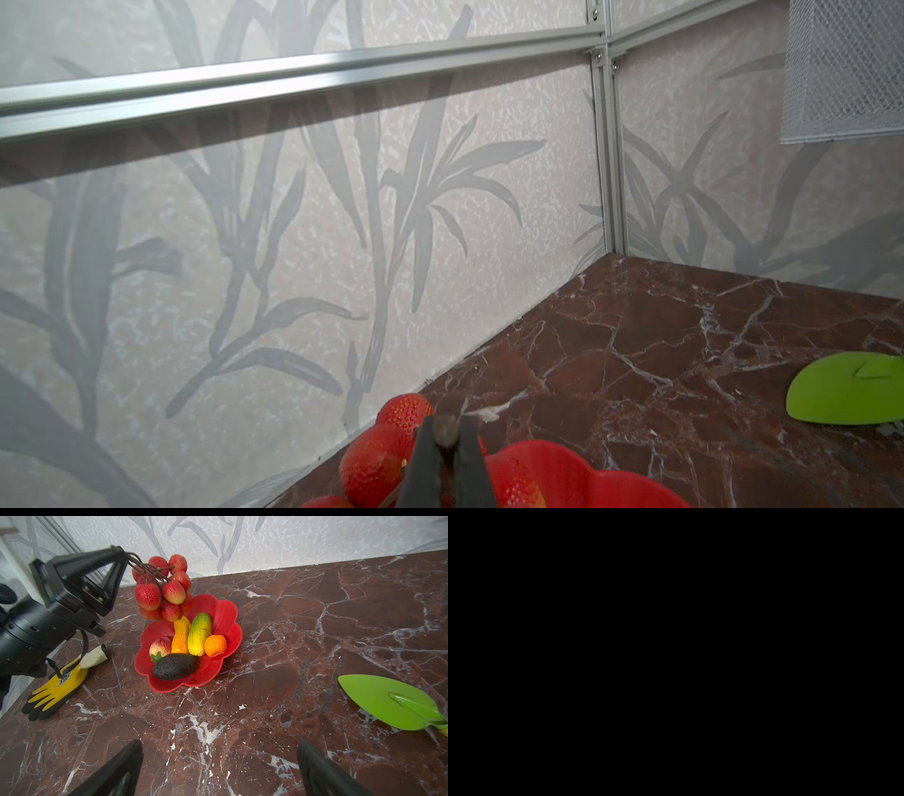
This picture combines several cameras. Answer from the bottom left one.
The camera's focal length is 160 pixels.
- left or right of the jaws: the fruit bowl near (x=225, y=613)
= right
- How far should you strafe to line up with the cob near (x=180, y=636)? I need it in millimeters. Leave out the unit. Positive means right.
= -84
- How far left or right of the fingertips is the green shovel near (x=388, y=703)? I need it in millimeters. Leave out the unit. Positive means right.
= 234
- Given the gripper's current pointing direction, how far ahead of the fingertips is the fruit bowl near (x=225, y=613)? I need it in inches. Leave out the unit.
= 12.7
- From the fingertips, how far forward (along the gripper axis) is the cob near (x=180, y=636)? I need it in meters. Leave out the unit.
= 0.292
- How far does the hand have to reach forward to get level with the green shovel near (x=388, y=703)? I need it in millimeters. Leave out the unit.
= 102
